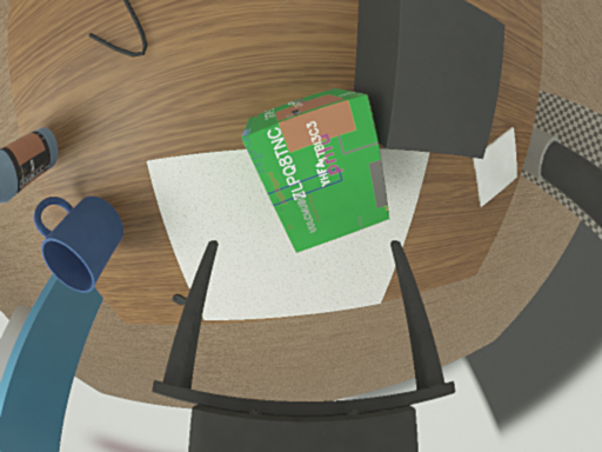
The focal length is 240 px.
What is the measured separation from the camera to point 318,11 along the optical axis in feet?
0.486

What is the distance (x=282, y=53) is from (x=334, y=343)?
215.2cm

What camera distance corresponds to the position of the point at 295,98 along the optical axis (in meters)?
0.195

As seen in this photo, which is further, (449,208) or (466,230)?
(466,230)

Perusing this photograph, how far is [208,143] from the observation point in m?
0.206

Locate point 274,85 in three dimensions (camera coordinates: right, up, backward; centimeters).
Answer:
(-2.3, 12.4, -18.5)

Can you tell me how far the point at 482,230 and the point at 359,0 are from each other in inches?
15.56

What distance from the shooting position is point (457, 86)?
128 mm

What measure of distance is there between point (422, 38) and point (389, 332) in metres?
2.346

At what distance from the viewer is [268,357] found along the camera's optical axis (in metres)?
1.943

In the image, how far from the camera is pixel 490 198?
11.63 inches

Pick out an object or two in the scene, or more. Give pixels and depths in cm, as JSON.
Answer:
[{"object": "key", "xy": [179, 299], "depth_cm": 32.0}, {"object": "box", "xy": [320, 166], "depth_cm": 15.4}, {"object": "tile", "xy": [496, 167], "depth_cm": 26.3}, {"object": "mug", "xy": [84, 237], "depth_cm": 16.9}]

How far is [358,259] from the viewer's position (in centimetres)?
32.4

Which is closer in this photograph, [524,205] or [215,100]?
[215,100]

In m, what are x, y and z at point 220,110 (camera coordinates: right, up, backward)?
(-0.073, 0.105, -0.190)

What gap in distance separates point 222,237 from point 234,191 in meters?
0.062

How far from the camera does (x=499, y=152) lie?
0.816 feet
